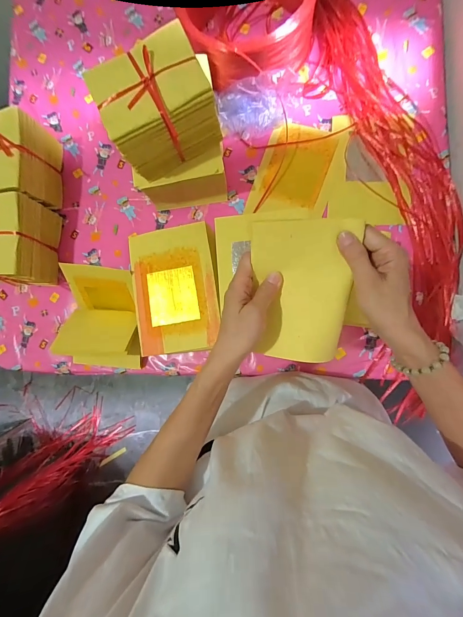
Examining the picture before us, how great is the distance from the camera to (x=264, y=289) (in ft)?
1.086

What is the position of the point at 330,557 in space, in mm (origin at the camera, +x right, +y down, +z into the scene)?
(60, 151, 180)

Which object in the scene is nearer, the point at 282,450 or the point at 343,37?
the point at 282,450

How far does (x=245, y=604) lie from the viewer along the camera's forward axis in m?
0.162

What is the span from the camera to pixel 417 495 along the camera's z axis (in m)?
0.216

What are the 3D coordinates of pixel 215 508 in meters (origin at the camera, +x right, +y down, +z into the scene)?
(-0.012, 0.154, 0.229)

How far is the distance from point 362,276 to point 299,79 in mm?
573

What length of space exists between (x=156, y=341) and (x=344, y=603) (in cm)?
45.1

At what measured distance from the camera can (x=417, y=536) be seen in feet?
0.604

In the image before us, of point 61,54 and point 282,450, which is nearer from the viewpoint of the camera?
point 282,450

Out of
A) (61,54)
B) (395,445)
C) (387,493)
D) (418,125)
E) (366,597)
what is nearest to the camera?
(366,597)

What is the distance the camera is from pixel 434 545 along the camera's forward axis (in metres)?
0.180

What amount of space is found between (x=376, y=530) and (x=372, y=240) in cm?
24.7

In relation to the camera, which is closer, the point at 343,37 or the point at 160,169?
the point at 160,169

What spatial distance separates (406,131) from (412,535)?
0.685 meters

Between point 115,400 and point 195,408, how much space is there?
122.0cm

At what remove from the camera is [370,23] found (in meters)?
0.627

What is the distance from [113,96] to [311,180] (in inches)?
15.35

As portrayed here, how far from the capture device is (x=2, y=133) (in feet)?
1.848

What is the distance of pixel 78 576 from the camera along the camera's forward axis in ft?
0.800

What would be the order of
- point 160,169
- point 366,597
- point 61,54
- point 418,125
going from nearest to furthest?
point 366,597, point 160,169, point 418,125, point 61,54

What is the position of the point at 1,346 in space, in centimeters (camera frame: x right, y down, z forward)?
(-51.8, 8.6, 67.2)

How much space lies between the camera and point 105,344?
665mm
